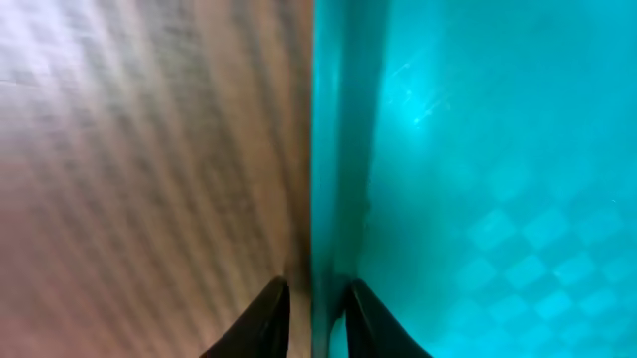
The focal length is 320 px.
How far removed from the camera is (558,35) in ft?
0.229

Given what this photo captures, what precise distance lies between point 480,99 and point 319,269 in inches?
2.45

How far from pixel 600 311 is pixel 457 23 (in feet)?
0.372

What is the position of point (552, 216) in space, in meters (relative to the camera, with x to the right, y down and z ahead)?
(0.068, 0.011, 0.092)

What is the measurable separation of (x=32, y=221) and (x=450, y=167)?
4.19 inches

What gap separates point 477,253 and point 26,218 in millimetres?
122

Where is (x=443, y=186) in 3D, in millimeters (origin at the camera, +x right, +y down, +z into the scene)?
(34, 2, 85)

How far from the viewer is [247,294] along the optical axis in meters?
0.100

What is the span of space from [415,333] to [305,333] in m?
0.038

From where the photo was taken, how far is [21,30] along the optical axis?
6.1 cm

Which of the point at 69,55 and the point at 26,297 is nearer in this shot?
the point at 69,55

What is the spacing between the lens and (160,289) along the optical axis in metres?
0.096

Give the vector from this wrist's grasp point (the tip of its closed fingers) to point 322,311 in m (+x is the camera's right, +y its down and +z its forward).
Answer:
(0.002, 0.008, 0.007)

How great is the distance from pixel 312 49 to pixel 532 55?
0.049m

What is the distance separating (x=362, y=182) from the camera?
3.30 inches

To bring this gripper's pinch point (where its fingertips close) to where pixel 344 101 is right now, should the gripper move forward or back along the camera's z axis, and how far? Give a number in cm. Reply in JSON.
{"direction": "back", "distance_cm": 2.1}

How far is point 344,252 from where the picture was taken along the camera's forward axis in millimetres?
93

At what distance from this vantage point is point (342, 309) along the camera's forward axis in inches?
4.01

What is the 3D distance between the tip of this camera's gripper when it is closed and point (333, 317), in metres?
0.014

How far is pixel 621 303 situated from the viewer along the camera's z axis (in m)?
0.110

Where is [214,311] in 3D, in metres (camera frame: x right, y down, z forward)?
(-0.032, 0.043, 0.102)

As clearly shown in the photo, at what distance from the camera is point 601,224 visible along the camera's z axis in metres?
0.095

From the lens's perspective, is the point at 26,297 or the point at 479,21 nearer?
the point at 479,21

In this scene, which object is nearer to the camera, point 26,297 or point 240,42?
point 240,42

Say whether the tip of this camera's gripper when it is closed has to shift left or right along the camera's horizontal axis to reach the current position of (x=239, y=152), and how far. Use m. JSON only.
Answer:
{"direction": "left", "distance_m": 0.018}
